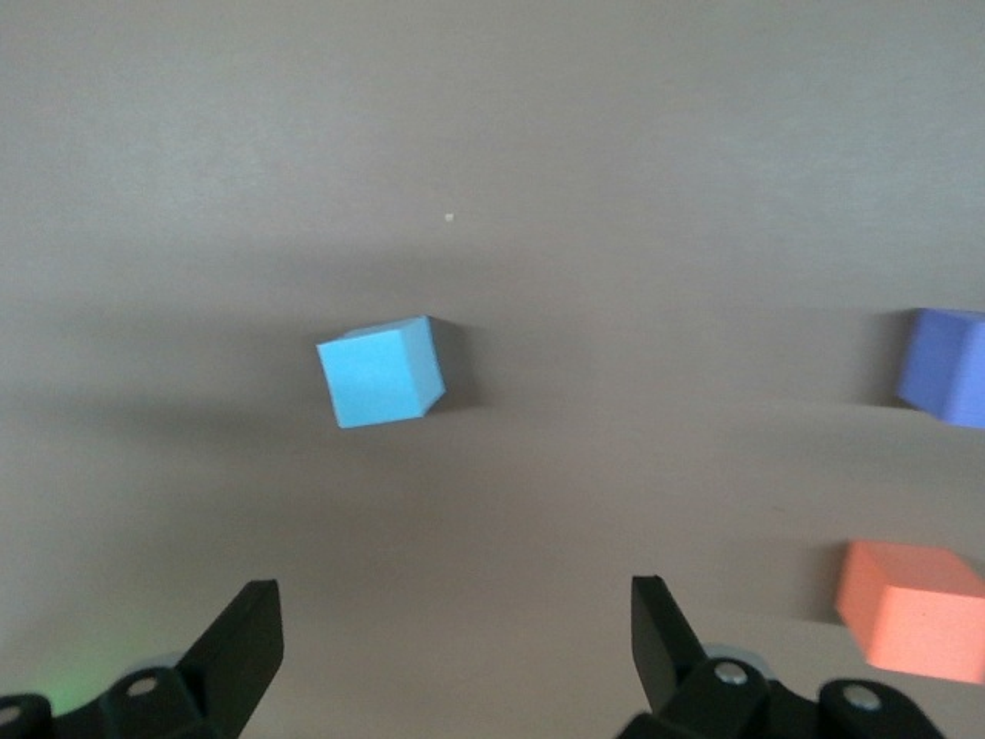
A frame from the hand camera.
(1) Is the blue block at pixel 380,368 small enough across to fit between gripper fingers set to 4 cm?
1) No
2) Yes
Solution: 1
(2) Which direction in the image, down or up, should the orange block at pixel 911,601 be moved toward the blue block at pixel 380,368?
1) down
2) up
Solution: 2
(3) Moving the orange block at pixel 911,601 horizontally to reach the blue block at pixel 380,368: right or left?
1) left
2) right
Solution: 1
